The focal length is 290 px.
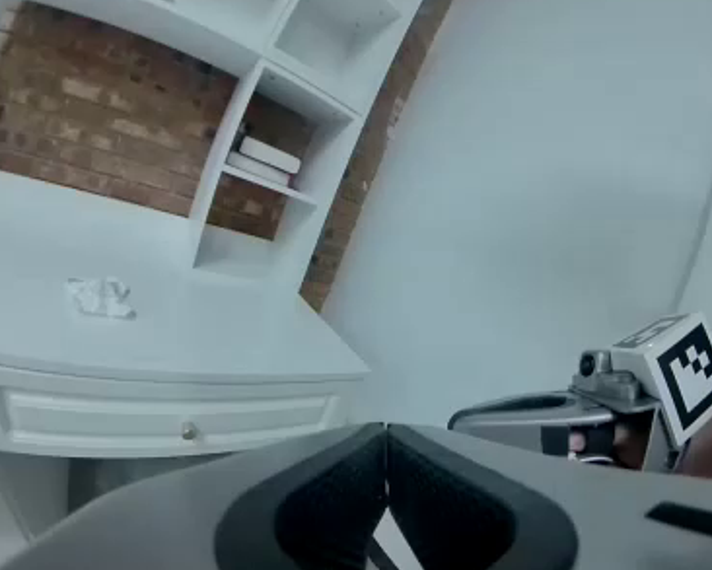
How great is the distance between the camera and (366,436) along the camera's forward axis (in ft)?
0.310

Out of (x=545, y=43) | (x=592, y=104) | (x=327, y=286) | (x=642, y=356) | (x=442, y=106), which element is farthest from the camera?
(x=327, y=286)

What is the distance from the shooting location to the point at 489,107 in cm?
81.7

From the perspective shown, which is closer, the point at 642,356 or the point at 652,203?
the point at 642,356

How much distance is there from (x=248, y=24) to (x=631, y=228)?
1.121 meters

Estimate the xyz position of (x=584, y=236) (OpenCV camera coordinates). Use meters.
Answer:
(0.548, -0.118, 0.584)

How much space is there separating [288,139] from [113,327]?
78.7 centimetres

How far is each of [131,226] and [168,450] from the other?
62.3 cm

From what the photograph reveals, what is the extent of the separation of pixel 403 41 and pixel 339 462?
1.402 m

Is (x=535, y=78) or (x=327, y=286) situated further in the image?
(x=327, y=286)

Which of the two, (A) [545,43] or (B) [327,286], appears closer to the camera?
(A) [545,43]

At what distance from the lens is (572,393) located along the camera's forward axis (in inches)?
7.50

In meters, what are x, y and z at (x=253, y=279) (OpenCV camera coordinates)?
(-0.270, -0.015, 0.768)

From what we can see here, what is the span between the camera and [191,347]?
404 mm

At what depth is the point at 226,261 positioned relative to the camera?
0.794m

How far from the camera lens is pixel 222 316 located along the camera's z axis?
0.524 meters

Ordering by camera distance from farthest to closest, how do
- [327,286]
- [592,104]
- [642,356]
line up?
1. [327,286]
2. [592,104]
3. [642,356]

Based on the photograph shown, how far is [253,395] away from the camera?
1.401 ft

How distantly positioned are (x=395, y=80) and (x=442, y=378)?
3.729 ft

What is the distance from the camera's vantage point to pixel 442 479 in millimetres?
70

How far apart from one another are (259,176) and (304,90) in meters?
0.229

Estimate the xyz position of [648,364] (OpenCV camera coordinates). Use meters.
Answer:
(0.177, 0.050, 0.127)

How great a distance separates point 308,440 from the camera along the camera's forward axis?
0.295 ft
